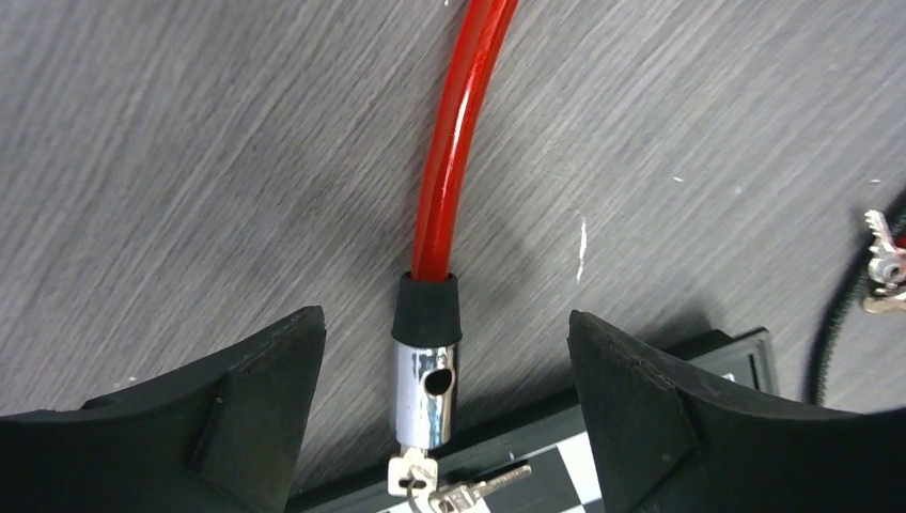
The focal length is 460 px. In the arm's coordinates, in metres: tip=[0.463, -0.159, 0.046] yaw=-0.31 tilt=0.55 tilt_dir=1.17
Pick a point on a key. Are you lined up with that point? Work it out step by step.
Key: pixel (473, 492)
Where the gripper would land: (442, 312)
Gap right in the picture ≈ 0.011 m
Gap up in the picture ≈ -0.078 m
Picture right, in the arm's axes = (cos(yaw), sin(yaw)) = (cos(-0.31), sin(-0.31)) = (0.952, -0.305)
Picture up, in the arm's axes = (-sin(yaw), cos(yaw)) = (0.305, 0.952)
Move = gap right * picture right + gap up * picture up = 0.011 * (0.952, -0.305) + (-0.078) * (0.305, 0.952) = (-0.013, -0.078) m
Target = tip + move = (0.463, -0.159) + (-0.013, -0.078) = (0.450, -0.237) m
Length of the move = sqrt((-0.013)^2 + (-0.078)^2) = 0.079 m
Lined up (within 0.02 m)? 0.079 >= 0.02, so no
